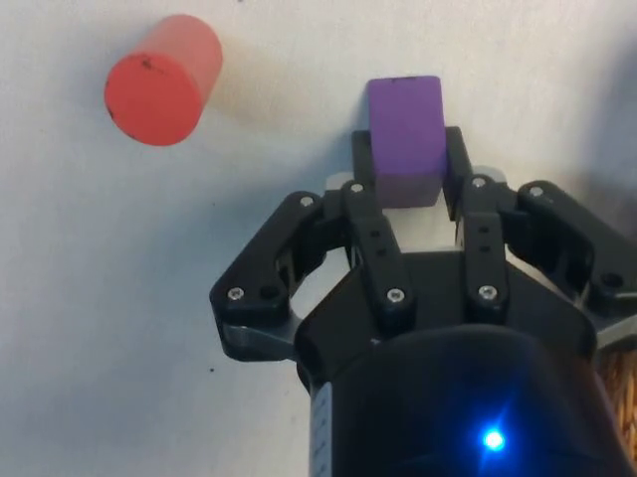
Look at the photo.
Q1. Which is the closer of the two, the point at x=524, y=136 or the point at x=539, y=402?
A1. The point at x=539, y=402.

Q2. Not the pixel distance, the real one: how far is the point at x=524, y=136 from the point at x=144, y=202?
A2. Approx. 16.6 centimetres.

Q3. What's the camera's distance to the point at x=144, y=202?
A3. Approx. 26.6 centimetres.

Q4. Tell me the depth offset from the point at x=487, y=154 to the point at x=181, y=363.
A4. Approx. 5.2 centimetres.

Q5. How far into the scene is the point at x=308, y=438, counting from the camera?
A5. Approx. 34.8 centimetres.

Q6. Give an estimate of the distance between the point at x=308, y=438 and the point at x=355, y=306.
A6. Approx. 22.6 centimetres.

Q7. Guess how far the point at x=355, y=306 is from the lens.
A7. Approx. 14.4 centimetres.

